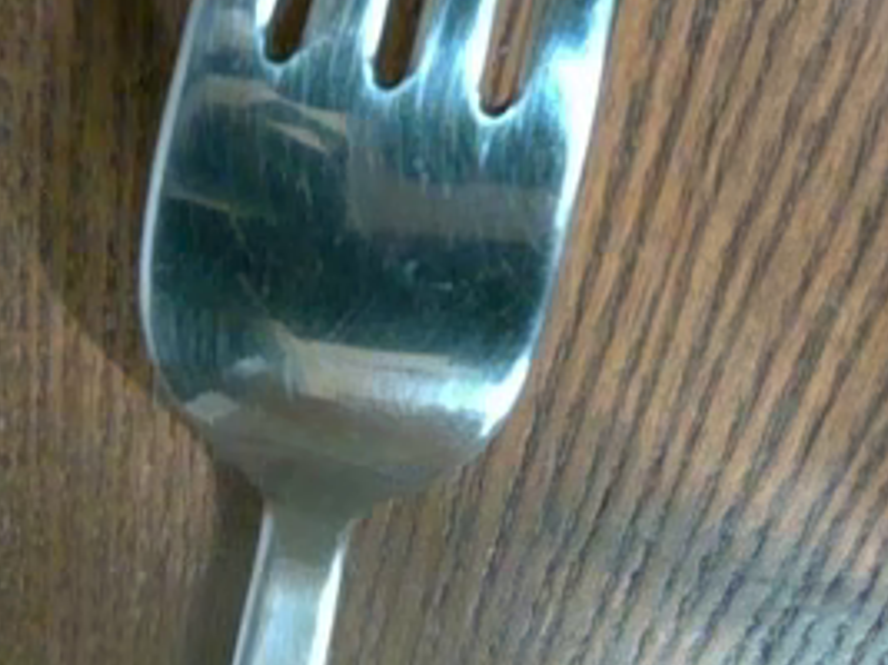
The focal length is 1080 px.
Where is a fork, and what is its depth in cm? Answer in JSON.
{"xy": [364, 197], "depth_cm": 8.3}
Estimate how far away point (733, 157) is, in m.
0.082
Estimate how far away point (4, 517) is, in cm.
10.4
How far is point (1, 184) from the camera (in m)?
0.087
